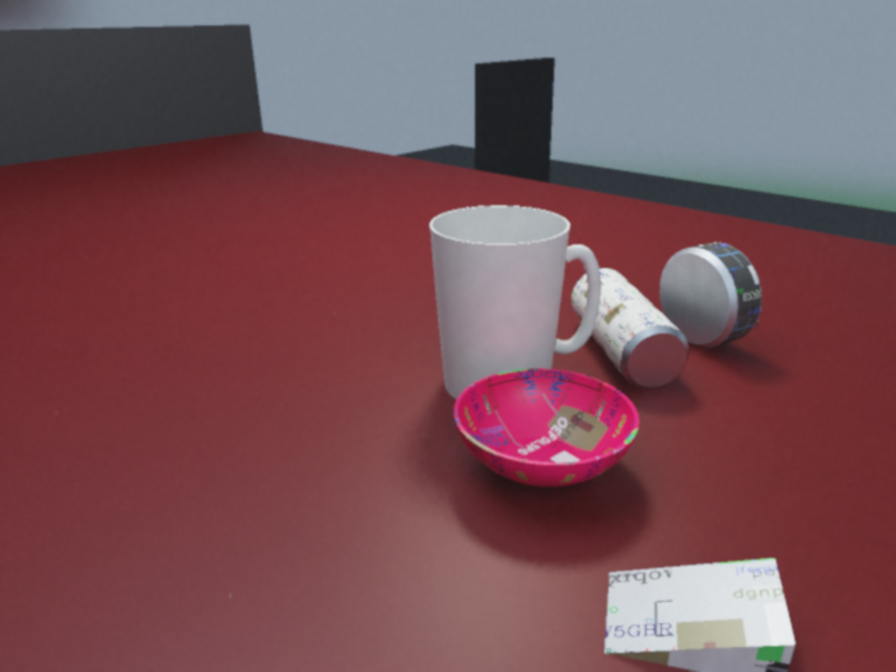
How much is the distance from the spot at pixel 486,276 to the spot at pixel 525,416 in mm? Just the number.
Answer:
99
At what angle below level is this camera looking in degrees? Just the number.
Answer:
25
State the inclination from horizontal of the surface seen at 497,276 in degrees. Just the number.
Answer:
87
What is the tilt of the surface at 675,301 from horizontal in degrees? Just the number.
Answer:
90
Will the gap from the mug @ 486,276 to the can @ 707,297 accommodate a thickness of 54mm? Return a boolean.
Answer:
True
